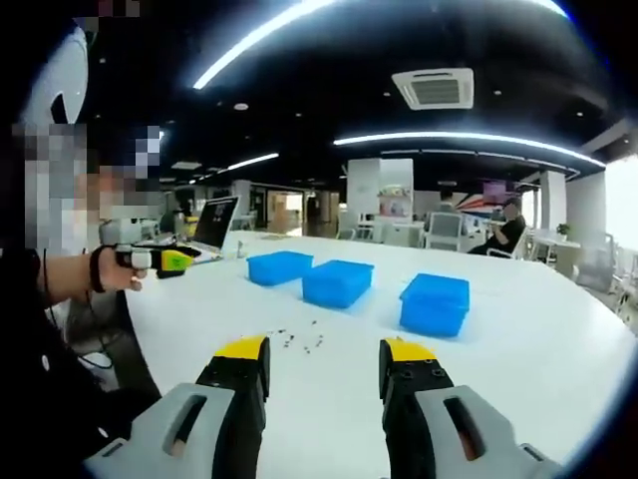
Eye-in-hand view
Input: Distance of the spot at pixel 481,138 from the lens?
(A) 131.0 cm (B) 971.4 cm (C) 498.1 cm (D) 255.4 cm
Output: (D)
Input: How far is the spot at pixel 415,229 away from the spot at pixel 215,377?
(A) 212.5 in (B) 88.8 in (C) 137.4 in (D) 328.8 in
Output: (C)
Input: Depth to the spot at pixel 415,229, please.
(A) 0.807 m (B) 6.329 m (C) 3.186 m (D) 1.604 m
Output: (C)
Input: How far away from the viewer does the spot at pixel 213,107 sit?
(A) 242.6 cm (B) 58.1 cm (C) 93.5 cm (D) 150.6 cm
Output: (A)
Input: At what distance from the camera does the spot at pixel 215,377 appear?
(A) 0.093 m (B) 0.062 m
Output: (B)
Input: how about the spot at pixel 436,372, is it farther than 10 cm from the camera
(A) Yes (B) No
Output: (B)
